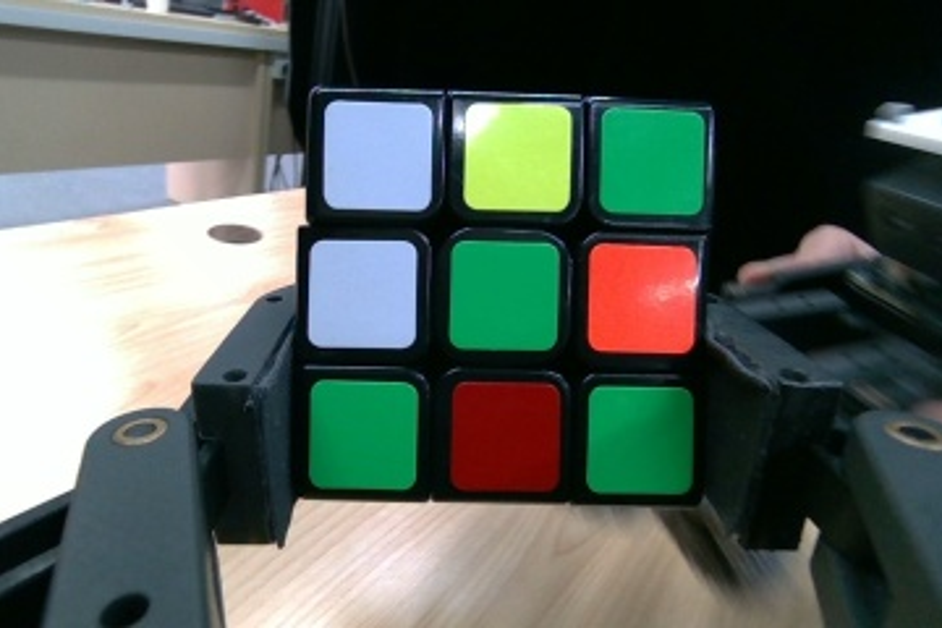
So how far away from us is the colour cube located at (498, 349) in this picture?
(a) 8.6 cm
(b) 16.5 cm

(a)

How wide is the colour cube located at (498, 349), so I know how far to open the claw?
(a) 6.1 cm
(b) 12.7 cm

(a)

